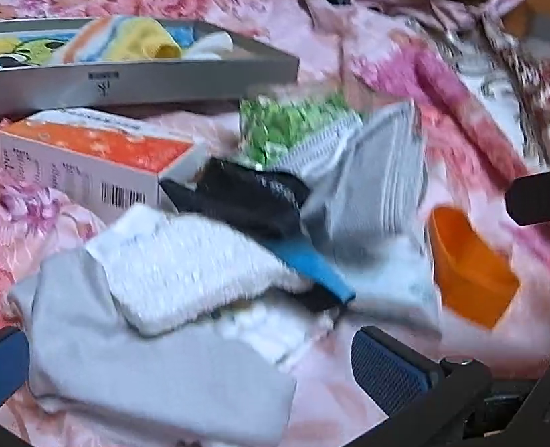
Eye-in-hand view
Which is nearest the camera out of the long grey tray at pixel (92, 84) and the orange box at pixel (105, 158)?
The orange box
Work out how far the point at (475, 107) is from the camera's viewpoint. No need to be exact.
18 in
distance from camera to the point at (423, 259)? No need to be exact.
10 in
Judging from the image, how far is the long grey tray at pixel (92, 84) from the orange box at pixel (105, 158)? No need to be exact.
4 in
What depth would a depth sensor at the camera report for the point at (226, 71)? No need to be exact.
16 in
Give the depth of the point at (318, 90) relative to the camera. No need to be exact.
16 in
